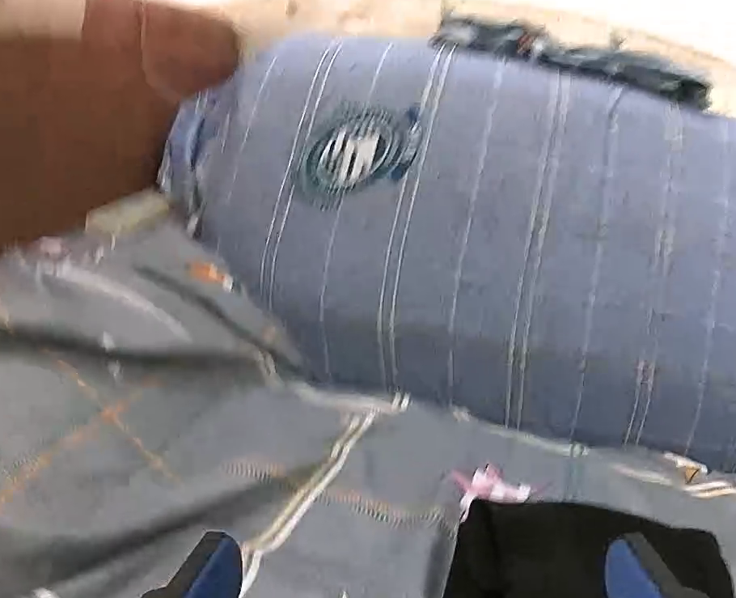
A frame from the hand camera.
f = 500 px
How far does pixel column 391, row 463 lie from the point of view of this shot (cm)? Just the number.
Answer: 44.2
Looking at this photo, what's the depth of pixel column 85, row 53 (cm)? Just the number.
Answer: 53.2
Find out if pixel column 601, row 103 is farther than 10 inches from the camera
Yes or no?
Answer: Yes.
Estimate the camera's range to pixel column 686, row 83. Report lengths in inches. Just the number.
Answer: 21.6
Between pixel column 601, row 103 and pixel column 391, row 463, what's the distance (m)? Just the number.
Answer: 0.500
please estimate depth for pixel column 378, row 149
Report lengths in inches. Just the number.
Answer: 23.8
